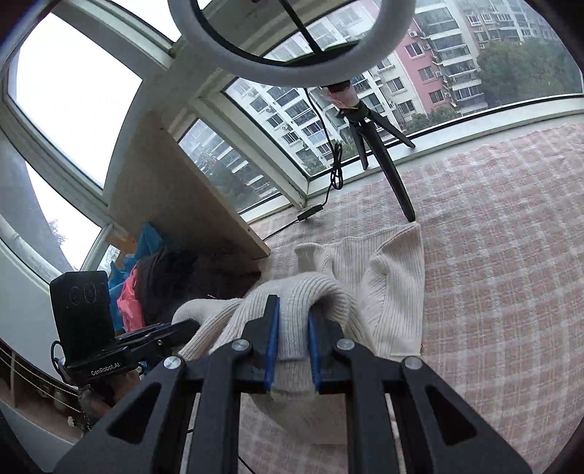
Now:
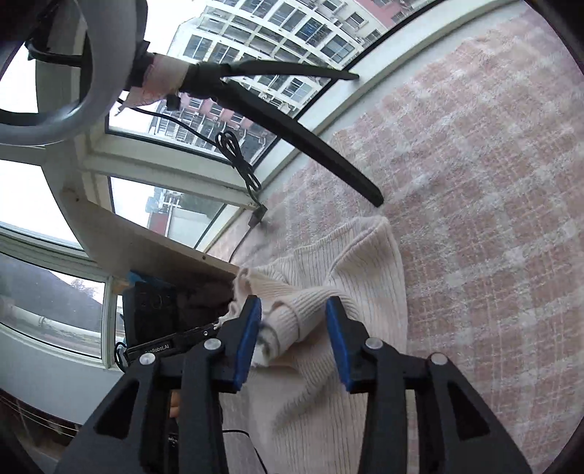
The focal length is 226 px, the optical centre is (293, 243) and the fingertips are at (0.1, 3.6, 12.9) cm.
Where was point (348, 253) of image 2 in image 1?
[390, 242]
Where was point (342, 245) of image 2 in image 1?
[384, 238]
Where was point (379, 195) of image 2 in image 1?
[414, 215]
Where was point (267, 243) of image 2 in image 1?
[312, 234]
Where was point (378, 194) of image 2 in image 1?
[414, 214]
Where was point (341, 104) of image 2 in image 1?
[396, 160]
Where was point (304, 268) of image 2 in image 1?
[351, 250]
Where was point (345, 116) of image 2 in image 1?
[397, 167]
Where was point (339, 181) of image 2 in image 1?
[386, 203]
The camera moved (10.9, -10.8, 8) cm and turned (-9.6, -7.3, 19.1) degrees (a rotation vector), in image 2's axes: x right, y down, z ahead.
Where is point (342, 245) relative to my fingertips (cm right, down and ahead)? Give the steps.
Match in image 1: (384, 238)
Lens distortion: small
With the camera's turn undone = (384, 238) rotated by (9.6, 7.3, -19.1) degrees = (408, 161)
Disparity in y = 161 - 245 = -84 px
Pixels from centre = 161 - 243 = -82 px
Depth = (focal length * move down - pixels from centre * move ahead) / disparity = (226 * (-10.8) - (-82) * 8) / (-84) = (-2440.8 - (-656)) / (-84) = -1784.8 / (-84) = 21.2 cm
Right of the camera = (x - centre x) * depth / focal length = (342 - 293) * 21.2 / 226 = 4.6 cm
Down from the camera = (y - centre y) * depth / focal length = (245 - 243) * 21.2 / 226 = 0.2 cm
From the fingertips = (right, down, depth) - fingertips = (4.6, 0.2, 21.2) - (0.1, 3.6, 12.9) = (4.5, -3.4, 8.3) cm
Between the fingers? no
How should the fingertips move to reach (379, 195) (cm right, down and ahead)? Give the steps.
Match in image 1: (414, 215)
Lens distortion: too large to triangulate
Estimated depth ≈ 17.6 cm
Right of the camera ≈ 7.2 cm
Down from the camera ≈ -4.0 cm
From the fingertips = (right, down, depth) - fingertips = (7.2, -4.0, 17.6) - (0.1, 3.6, 12.9) = (7.1, -7.6, 4.7) cm
Between the fingers? no
